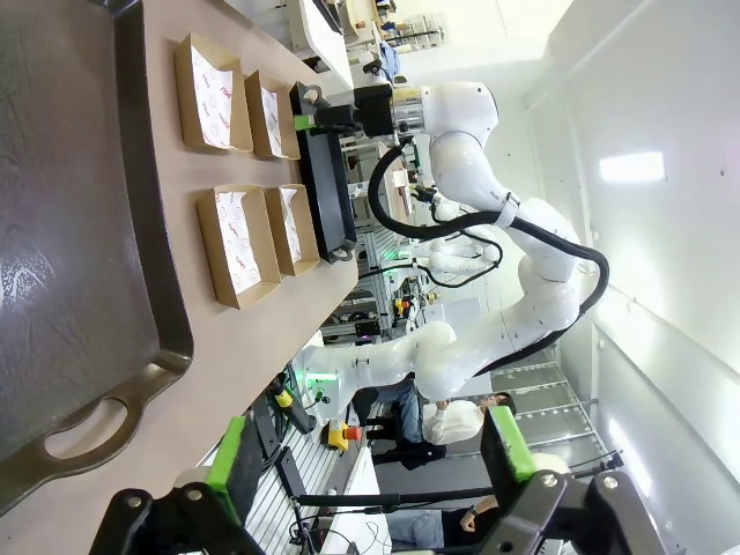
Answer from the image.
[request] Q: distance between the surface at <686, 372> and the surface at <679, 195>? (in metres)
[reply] They're about 1.20 metres apart.
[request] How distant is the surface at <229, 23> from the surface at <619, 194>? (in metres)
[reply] approx 3.42 metres
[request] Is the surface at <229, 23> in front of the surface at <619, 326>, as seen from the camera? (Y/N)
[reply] Y
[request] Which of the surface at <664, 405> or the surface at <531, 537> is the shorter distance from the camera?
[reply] Closer: the surface at <531, 537>
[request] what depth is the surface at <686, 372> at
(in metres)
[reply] Close to 2.24 metres.
